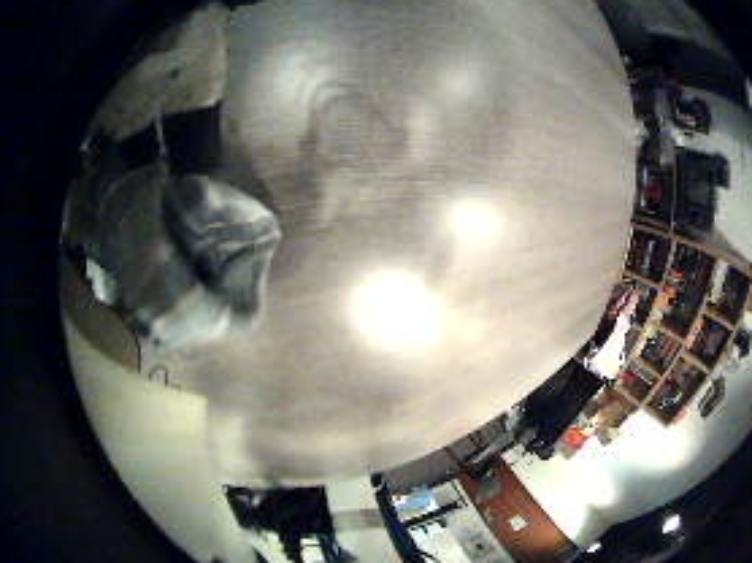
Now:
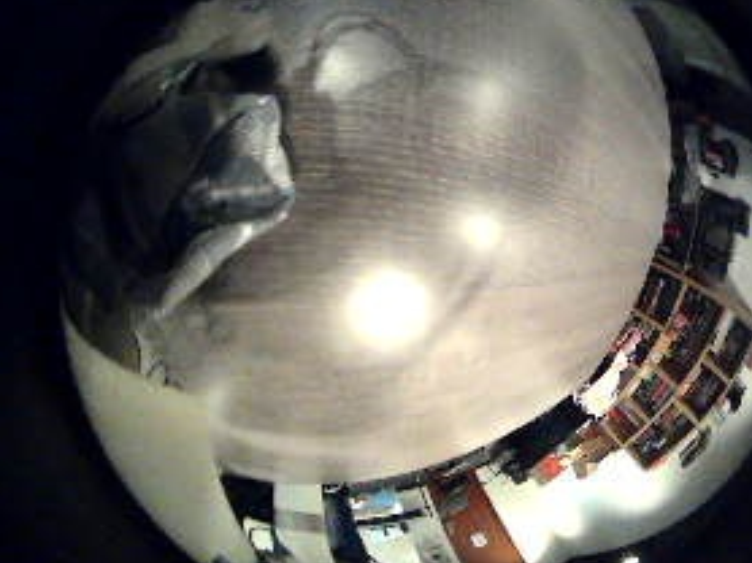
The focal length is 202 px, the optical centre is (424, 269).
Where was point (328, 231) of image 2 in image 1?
[409, 224]
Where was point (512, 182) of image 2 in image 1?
[513, 180]
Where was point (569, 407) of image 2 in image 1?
[580, 373]
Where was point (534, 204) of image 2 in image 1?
[528, 191]
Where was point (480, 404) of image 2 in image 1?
[509, 354]
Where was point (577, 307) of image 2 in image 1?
[570, 263]
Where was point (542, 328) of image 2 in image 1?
[546, 282]
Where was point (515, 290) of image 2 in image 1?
[523, 253]
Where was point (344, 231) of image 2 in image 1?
[419, 223]
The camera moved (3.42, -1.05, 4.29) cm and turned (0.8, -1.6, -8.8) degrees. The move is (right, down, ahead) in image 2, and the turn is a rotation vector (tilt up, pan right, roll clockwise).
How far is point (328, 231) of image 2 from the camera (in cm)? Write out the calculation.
Match in image 1: (409, 224)
Lens distortion: small
Without the rotation = (409, 224) rotated by (-0.8, 1.6, 8.8) degrees = (421, 226)
Disparity in x = 421 − 328 = 93 px
Pixels from centre = 421 − 424 = -3 px
Depth = (focal length × move right − pixels from centre × move ahead) / disparity = (202 × 3.42 − (-3) × 4.29) / 93 = (690.84 − (-12.87)) / 93 = 703.71 / 93 = 7.6 cm
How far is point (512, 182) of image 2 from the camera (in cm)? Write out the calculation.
Match in image 1: (513, 180)
Lens distortion: too large to triangulate
Depth ≈ 8.5 cm
